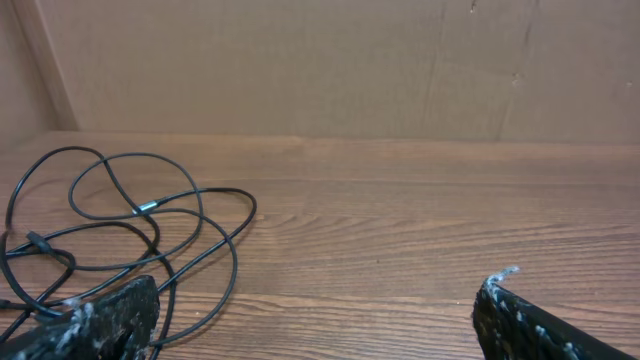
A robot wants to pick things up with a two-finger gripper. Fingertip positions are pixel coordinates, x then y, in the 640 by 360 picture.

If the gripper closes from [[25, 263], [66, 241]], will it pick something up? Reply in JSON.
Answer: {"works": true}

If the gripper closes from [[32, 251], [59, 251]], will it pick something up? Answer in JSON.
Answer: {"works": false, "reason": "too_narrow"}

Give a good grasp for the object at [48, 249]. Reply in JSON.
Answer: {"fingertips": [[30, 259], [60, 243]]}

